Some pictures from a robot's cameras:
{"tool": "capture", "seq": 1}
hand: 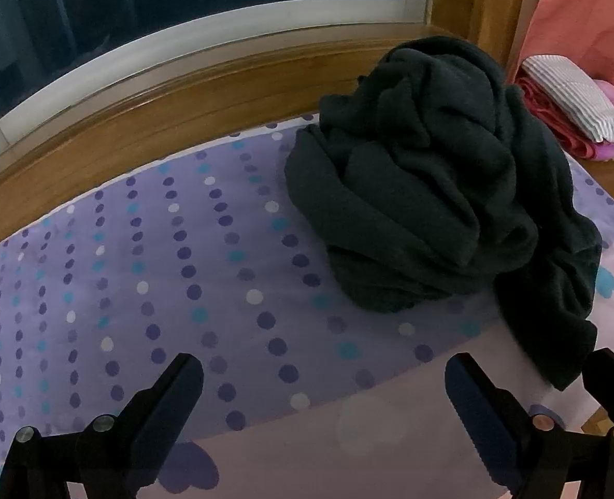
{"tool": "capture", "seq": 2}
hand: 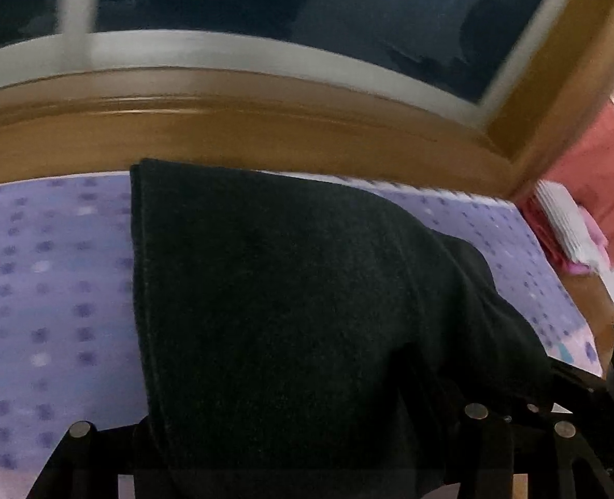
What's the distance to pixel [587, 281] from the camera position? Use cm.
53.1 cm
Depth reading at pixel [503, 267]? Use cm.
40.4 cm
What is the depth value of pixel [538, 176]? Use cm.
51.3 cm
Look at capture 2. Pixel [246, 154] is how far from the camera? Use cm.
34.7 cm
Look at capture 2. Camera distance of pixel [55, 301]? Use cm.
19.2 cm
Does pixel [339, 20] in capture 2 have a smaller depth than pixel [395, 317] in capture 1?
no
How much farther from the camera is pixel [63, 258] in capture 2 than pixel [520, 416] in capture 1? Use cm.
15.3 cm
